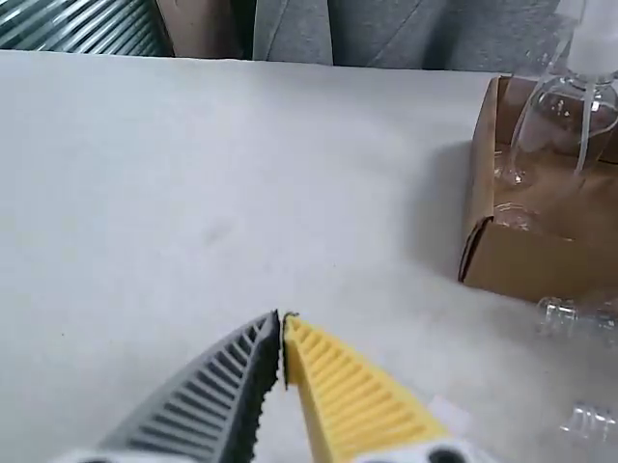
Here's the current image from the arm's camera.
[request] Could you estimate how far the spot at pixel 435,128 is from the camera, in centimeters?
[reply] 40.2cm
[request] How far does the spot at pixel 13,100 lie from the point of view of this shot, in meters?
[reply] 0.435m
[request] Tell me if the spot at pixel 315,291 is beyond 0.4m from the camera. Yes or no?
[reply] No
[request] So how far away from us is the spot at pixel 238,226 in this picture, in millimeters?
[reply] 317mm
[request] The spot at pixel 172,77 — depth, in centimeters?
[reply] 46.8cm
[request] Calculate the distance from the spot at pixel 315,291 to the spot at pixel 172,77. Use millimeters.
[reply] 317mm
